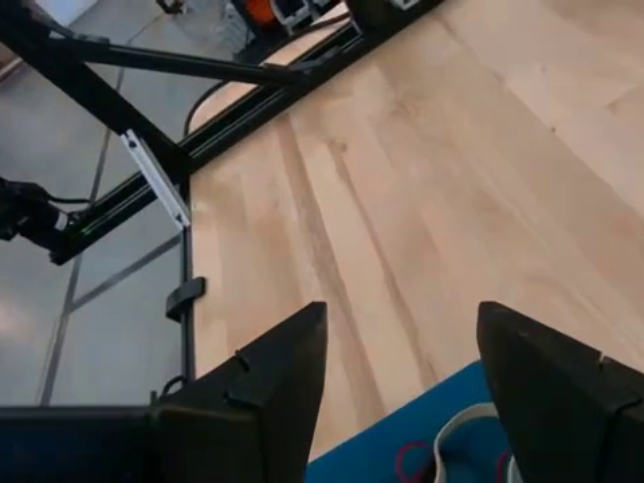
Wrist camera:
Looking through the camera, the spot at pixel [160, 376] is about 1733 mm away.
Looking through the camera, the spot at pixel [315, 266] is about 444 mm away.
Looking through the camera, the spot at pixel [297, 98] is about 630 mm away.
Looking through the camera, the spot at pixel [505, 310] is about 95 mm away.
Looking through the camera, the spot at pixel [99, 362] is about 1991 mm away.
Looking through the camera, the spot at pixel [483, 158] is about 399 mm away.
